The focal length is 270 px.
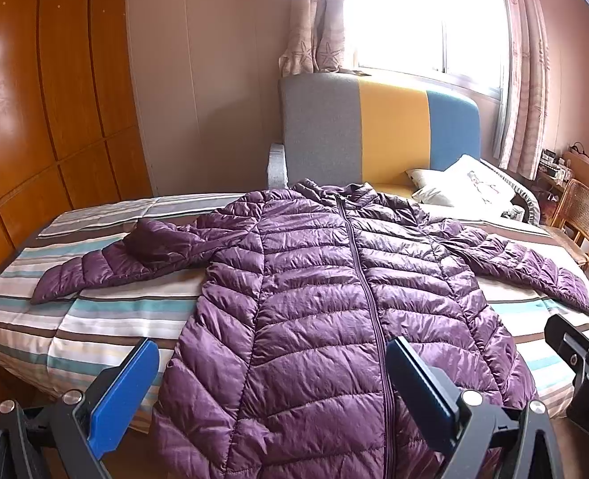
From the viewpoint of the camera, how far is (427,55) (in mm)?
1303

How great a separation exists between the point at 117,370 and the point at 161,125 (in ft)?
5.95

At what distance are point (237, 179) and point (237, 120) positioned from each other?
0.39 metres

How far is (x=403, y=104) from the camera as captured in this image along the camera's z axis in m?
1.18

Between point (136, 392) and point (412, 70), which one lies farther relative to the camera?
point (412, 70)

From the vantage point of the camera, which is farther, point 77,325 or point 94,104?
point 94,104

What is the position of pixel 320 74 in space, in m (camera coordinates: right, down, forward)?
(0.145, -0.831, 1.191)

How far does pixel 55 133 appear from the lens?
30.61 inches

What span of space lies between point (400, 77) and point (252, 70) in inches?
34.80

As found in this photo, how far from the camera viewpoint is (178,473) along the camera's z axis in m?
0.17

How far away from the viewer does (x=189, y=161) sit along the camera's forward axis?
1.64 meters

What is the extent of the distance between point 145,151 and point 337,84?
50.91 inches

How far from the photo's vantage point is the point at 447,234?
513 mm

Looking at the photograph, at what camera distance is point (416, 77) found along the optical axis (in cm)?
137.3

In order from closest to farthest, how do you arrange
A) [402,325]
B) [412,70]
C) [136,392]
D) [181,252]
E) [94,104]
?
[136,392], [402,325], [181,252], [94,104], [412,70]

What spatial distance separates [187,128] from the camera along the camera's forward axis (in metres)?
1.53

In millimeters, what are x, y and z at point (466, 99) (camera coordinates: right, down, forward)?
(1010, -829, 1199)

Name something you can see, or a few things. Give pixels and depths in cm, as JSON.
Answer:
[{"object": "purple quilted jacket", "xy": [315, 322], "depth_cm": 30.4}]
